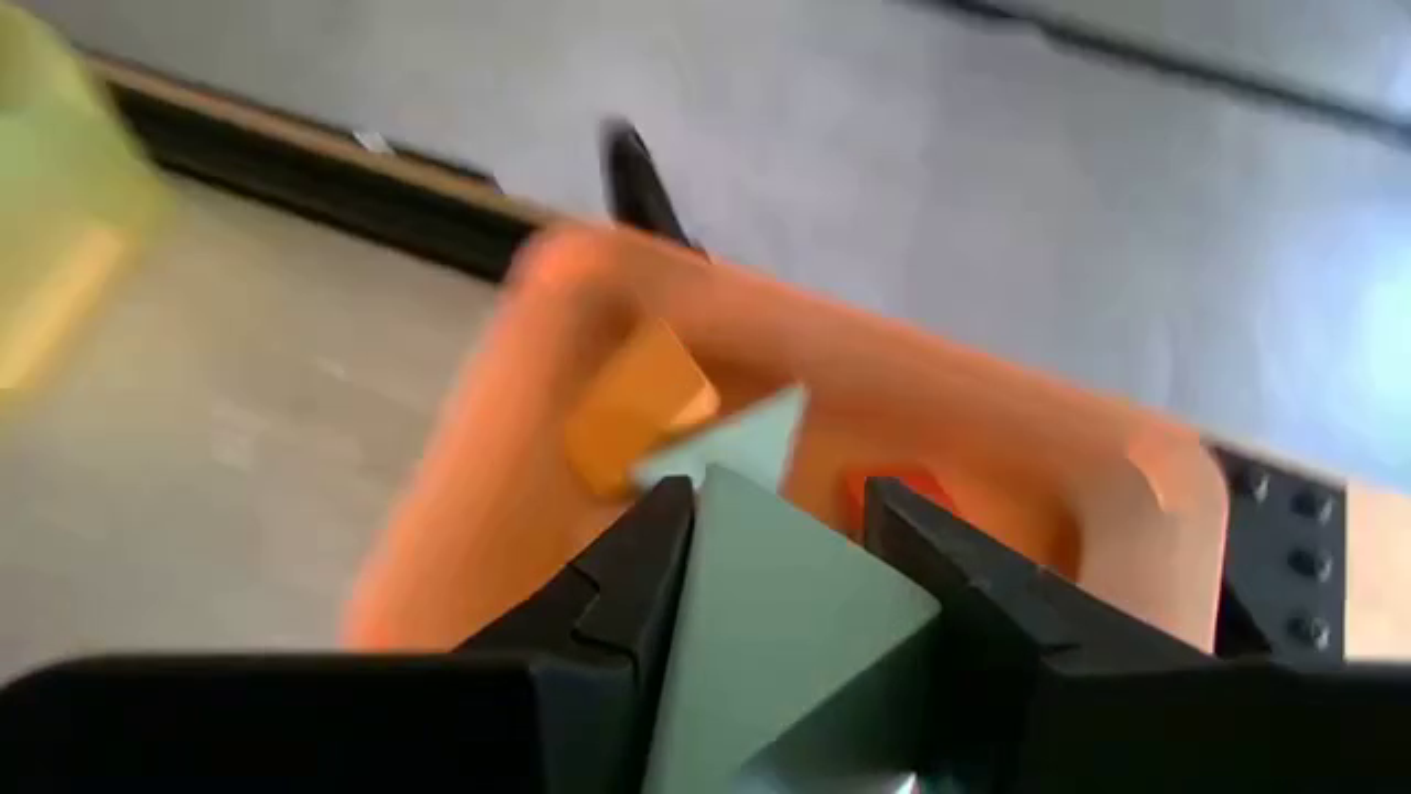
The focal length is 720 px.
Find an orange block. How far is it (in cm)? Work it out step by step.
Pixel: (649, 398)
Opposite edges: (568, 460), (690, 358)
Size in pixels = sqrt((690 - 568)^2 + (460 - 358)^2) = 159 px
Physical size ≈ 5.1 cm
Depth = focal length * physical size / size in pixels = 720 * 5.1 / 159 = 23.1 cm
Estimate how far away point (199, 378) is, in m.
0.24
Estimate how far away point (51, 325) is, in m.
0.23
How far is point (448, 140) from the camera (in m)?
1.31
